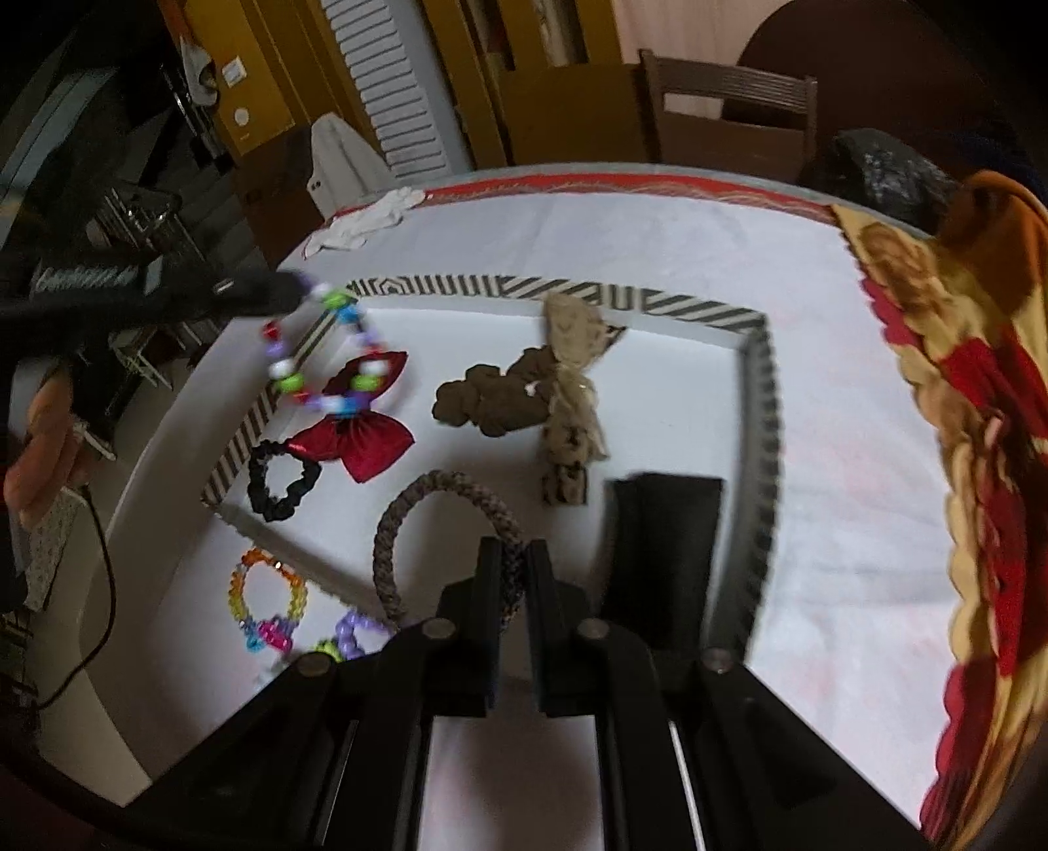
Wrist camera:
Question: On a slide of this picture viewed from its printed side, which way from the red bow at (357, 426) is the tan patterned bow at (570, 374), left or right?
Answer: right

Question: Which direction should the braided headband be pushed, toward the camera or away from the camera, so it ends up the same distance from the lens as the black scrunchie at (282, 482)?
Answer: away from the camera

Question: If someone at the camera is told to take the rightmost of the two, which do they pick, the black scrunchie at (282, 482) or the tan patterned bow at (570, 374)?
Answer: the tan patterned bow

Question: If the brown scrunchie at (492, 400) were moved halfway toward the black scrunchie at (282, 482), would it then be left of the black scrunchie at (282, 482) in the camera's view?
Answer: no

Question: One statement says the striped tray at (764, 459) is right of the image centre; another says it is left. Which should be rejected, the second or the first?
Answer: the second

